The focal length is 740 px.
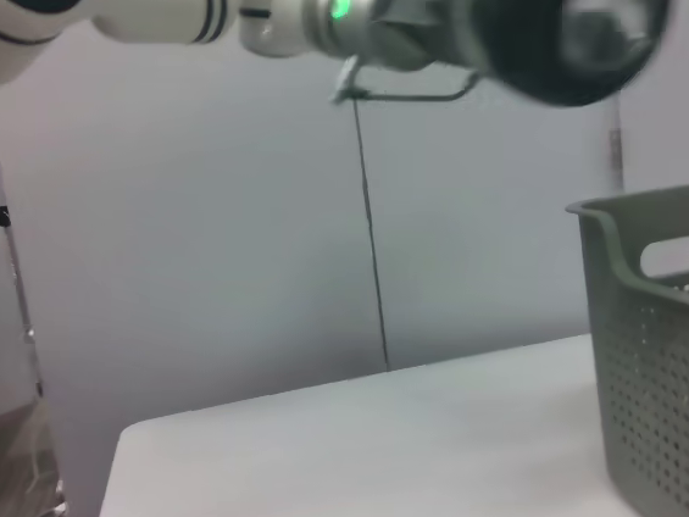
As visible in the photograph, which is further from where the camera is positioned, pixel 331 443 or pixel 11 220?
pixel 11 220

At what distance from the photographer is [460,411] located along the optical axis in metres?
0.682

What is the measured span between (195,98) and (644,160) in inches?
20.18

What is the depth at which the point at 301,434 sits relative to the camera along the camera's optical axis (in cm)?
68.0

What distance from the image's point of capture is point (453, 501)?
0.528 m

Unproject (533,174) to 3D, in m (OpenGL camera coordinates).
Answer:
(0.225, 0.099, -0.875)

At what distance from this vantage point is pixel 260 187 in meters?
0.868

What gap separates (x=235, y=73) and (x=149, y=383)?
1.262 feet

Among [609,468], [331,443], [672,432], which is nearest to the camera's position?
[672,432]

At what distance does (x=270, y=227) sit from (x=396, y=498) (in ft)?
1.366

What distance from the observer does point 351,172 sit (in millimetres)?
869

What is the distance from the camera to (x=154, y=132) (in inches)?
33.50

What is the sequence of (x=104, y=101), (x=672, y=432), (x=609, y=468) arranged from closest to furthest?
1. (x=672, y=432)
2. (x=609, y=468)
3. (x=104, y=101)

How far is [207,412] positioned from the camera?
77.6cm

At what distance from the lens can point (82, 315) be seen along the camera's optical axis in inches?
34.87

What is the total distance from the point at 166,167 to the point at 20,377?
229.6 cm

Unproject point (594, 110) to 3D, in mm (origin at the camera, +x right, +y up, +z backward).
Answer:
(291, 173, -860)

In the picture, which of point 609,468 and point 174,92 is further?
point 174,92

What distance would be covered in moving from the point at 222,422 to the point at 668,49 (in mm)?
597

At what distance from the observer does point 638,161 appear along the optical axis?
84.0 cm

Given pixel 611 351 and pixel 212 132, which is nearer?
pixel 611 351

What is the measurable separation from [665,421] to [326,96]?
0.544 m

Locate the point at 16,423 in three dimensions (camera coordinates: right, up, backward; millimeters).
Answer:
(-1212, -611, -2784)
